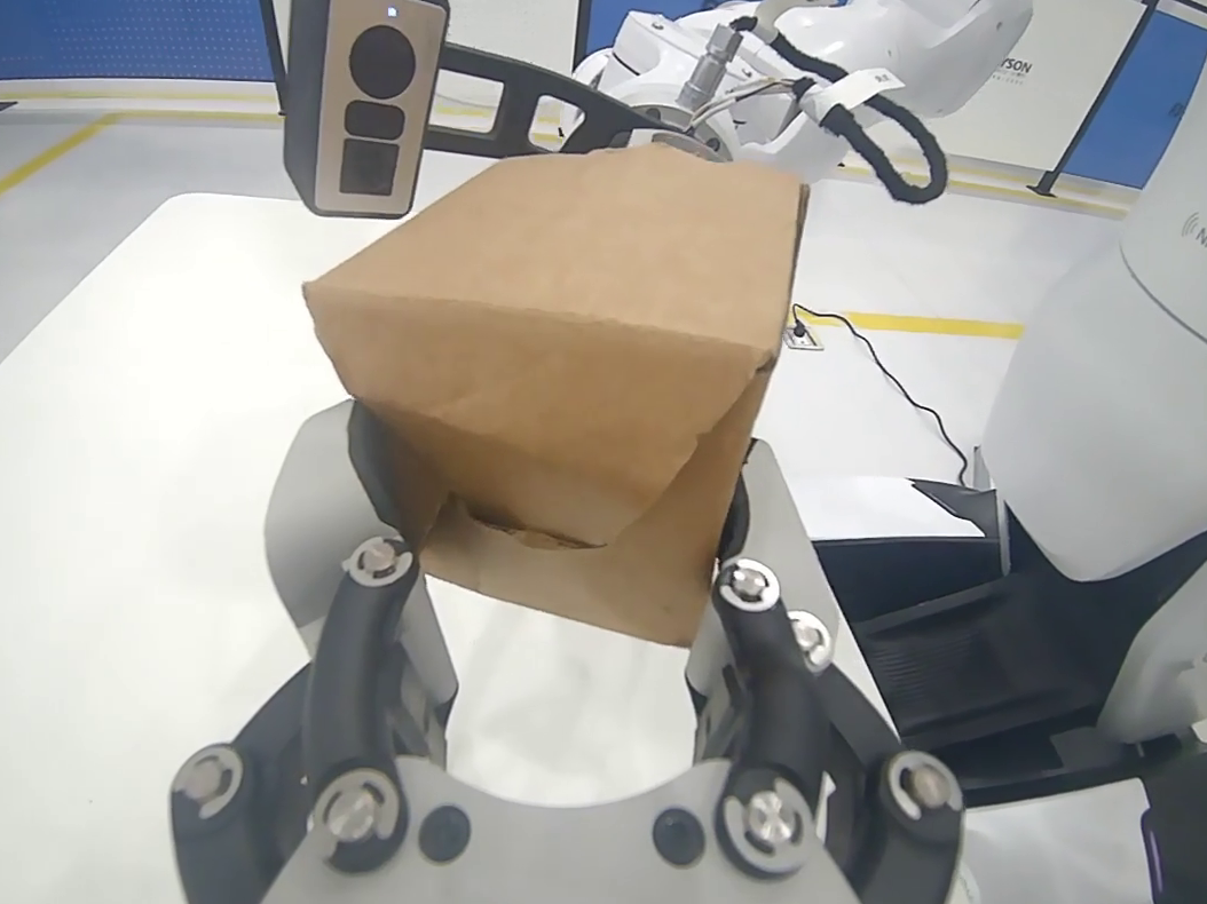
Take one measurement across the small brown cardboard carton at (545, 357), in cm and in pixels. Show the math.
Physical size ≈ 7.6 cm
Endpoints: (306, 291), (755, 416)
Size in the image = √((755 - 306)² + (416 - 291)²) = 466 px
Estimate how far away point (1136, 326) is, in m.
0.287
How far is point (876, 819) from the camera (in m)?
0.065
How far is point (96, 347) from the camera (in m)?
0.417
